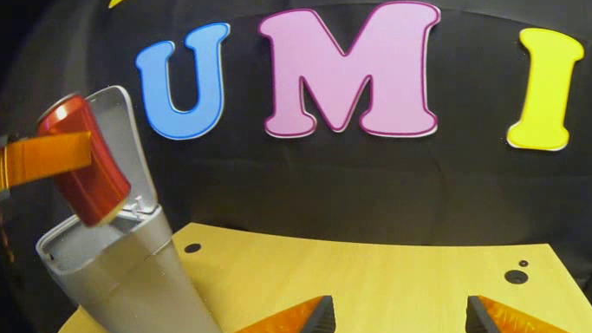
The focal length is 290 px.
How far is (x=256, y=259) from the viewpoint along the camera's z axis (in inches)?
26.52

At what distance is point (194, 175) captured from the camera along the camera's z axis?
0.773 meters

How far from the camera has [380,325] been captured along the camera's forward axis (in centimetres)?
40.0

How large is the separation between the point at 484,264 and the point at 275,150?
1.911 feet

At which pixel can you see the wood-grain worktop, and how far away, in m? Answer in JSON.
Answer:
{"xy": [387, 284], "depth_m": 0.511}

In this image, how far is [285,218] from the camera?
72.4cm

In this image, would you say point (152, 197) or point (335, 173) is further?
point (335, 173)

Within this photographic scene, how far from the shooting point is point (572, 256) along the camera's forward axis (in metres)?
0.455

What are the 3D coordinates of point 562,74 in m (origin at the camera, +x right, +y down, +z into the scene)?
(0.514, -0.242, 0.339)

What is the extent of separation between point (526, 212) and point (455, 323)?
36.4cm

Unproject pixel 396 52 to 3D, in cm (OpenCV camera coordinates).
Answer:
(17.2, -25.0, 46.1)

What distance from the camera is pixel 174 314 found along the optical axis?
33.5 centimetres

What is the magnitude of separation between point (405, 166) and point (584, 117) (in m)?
0.446

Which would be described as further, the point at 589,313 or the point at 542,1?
the point at 542,1

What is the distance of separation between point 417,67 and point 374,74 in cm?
8.5

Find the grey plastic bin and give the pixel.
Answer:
(122, 284)

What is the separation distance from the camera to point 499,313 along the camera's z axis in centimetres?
8.6

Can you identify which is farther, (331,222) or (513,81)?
(331,222)

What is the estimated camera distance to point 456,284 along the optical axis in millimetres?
457
